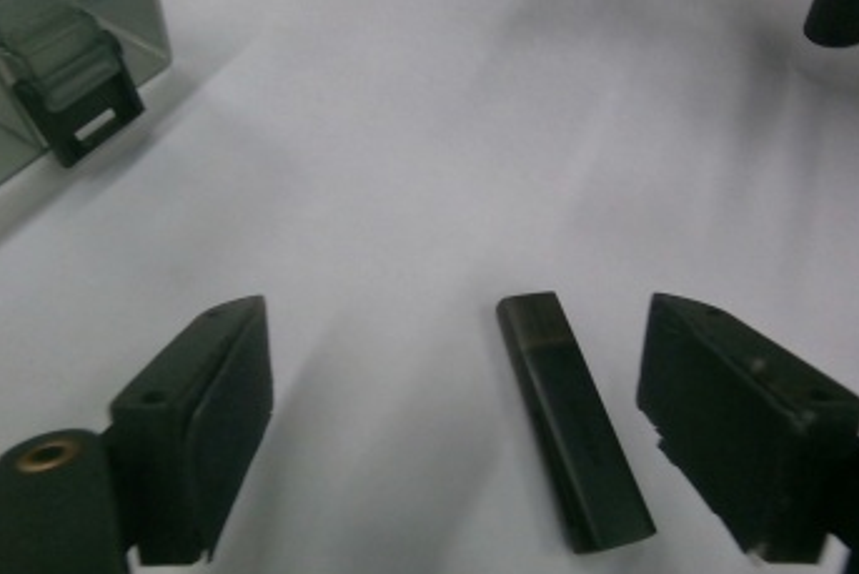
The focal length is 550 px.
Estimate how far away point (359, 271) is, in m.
0.144
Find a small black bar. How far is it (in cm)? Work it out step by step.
Location: (574, 422)
Opposite edges: (531, 295), (614, 544)
Apparent span = sqrt((614 - 531)^2 + (544 - 295)^2) = 262 px
Real span ≈ 6.0 cm
Depth = focal length * real span / apparent span = 550 * 6.0 / 262 = 12.6 cm
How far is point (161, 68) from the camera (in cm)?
16.4
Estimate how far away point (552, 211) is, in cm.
16.6
